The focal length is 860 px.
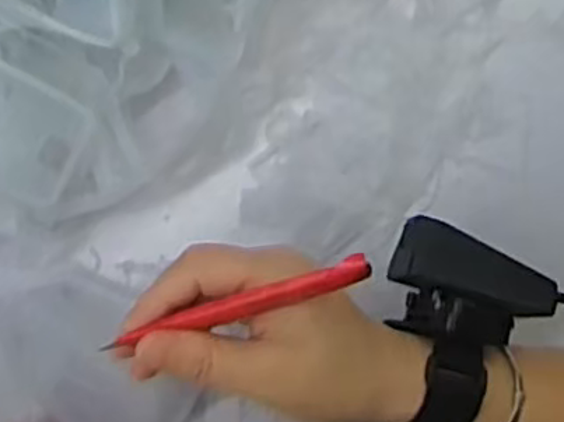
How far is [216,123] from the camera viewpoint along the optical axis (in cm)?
41.9

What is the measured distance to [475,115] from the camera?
457 millimetres

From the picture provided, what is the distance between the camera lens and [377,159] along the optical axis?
1.492ft

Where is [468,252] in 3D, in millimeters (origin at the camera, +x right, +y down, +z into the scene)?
(82, 18, 380)

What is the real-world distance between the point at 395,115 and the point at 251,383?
17.9 cm

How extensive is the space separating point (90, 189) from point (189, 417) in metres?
0.133

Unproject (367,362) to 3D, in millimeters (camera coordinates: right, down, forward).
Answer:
(35, 63, 354)

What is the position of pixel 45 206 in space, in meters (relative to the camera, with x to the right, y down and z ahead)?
(-0.117, -0.002, 0.431)

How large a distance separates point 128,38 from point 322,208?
0.133m

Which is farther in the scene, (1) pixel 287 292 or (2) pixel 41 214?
(2) pixel 41 214

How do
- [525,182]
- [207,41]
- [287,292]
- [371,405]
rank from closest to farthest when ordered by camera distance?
[287,292] → [371,405] → [207,41] → [525,182]

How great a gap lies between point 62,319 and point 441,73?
238mm

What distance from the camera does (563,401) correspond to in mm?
399

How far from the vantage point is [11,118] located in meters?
0.421

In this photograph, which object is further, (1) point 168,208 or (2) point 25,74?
(1) point 168,208

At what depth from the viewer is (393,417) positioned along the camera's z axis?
361mm

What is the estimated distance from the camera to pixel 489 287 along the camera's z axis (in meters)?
0.375

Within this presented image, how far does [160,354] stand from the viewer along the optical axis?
1.101ft

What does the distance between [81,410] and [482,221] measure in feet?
0.758

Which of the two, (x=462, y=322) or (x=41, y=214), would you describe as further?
(x=41, y=214)

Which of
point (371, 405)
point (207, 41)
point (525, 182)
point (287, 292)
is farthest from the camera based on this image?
point (525, 182)

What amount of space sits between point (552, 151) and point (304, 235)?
0.140m

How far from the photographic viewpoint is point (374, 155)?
0.455m
